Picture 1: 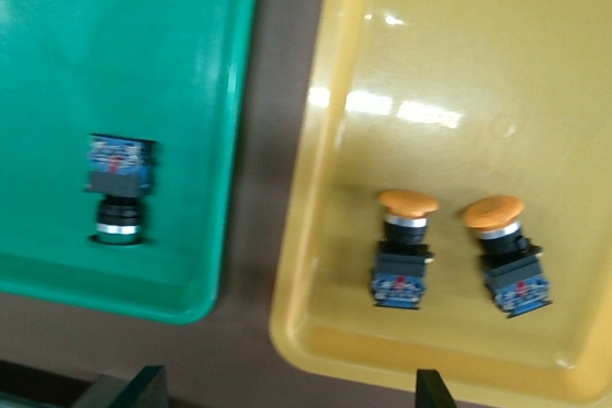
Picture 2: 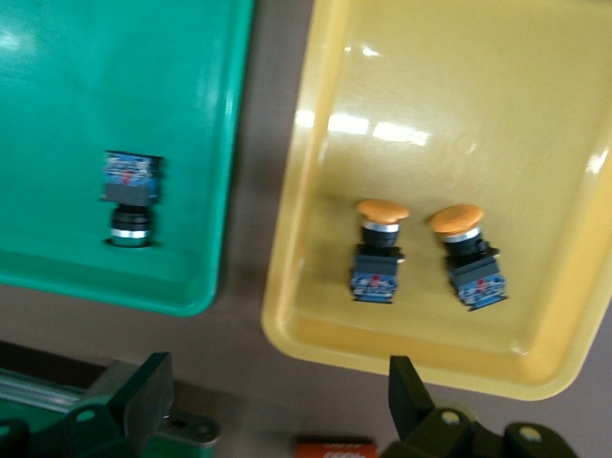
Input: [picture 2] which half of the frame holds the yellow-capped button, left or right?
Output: right
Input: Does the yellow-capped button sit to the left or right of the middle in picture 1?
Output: right
